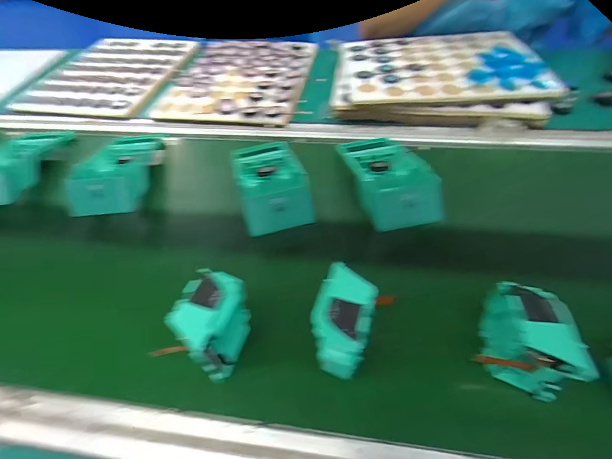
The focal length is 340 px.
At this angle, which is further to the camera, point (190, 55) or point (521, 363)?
point (190, 55)

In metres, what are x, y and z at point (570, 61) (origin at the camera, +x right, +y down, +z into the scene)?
(0.528, -0.336, 0.676)

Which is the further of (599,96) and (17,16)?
(17,16)

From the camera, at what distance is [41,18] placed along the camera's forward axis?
1.123m

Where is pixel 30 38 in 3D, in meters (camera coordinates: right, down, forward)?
(-0.923, -0.641, 1.134)

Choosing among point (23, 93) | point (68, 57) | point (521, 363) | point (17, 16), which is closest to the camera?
point (521, 363)

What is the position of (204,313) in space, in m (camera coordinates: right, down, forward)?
(-0.084, 0.070, 0.280)

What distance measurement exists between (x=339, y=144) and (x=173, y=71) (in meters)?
0.416

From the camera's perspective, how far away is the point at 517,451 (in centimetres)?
29.8

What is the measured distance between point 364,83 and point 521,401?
1.587ft

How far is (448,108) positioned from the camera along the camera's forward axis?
51.5 cm

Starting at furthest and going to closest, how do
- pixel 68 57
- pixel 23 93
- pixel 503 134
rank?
pixel 68 57, pixel 23 93, pixel 503 134

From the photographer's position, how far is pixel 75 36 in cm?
118.2

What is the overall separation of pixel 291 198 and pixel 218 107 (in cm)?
28.3

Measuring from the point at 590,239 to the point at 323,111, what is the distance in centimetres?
67.8

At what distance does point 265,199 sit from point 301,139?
16.3 centimetres

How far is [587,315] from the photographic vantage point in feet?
2.315

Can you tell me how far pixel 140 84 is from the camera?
664 mm

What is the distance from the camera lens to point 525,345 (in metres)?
0.251

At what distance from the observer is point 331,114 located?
21.92 inches

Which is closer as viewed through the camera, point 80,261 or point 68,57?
point 80,261

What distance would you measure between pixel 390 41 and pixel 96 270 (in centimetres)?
67.6

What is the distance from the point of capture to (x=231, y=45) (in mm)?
756
